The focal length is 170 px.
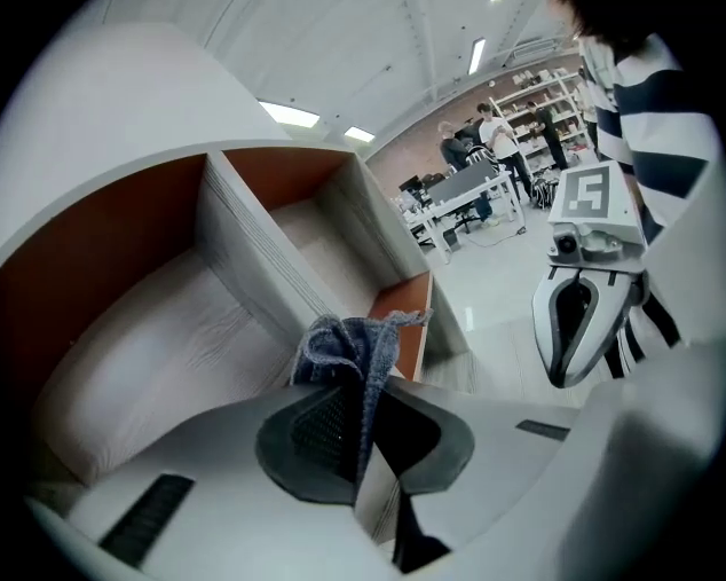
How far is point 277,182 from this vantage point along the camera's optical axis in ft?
0.58

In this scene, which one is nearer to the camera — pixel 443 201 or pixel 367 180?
pixel 367 180

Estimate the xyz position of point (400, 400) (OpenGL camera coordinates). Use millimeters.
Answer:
(18, -52, -73)

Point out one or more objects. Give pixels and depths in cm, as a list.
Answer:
- blue cloth [347,339]: 9.8 cm

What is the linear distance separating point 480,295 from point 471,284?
221 millimetres

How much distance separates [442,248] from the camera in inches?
96.68

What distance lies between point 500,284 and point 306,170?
76.80 inches

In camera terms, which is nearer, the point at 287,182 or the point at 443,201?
the point at 287,182

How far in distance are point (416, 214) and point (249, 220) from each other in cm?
258.3

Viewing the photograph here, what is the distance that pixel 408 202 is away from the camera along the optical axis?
234.7 centimetres

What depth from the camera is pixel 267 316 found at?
0.558ft

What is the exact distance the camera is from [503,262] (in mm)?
1642

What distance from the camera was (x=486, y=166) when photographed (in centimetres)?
141.6

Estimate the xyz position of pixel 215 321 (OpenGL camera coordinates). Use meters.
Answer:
(-0.163, -0.034, -0.154)

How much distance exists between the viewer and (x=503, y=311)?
4.147ft

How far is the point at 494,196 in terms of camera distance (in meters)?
2.72

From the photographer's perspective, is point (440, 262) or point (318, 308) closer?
point (318, 308)

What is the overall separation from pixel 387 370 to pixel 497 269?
2.17m
